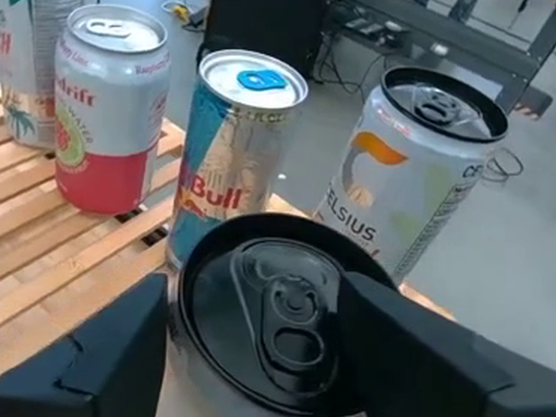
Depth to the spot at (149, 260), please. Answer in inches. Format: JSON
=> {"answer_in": 11.8}
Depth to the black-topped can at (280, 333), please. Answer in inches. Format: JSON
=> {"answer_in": 4.1}
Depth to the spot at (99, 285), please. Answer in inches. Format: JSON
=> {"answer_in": 10.9}
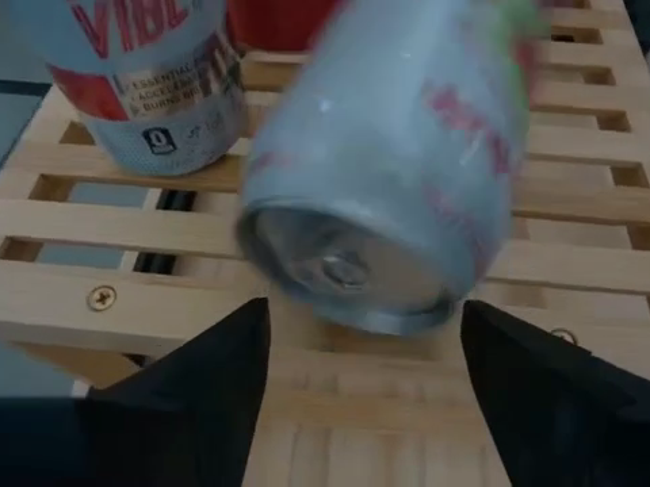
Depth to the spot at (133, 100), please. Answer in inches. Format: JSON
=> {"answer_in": 5.0}
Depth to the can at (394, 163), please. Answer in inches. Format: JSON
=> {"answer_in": 3.3}
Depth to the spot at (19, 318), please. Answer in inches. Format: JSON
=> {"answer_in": 5.3}
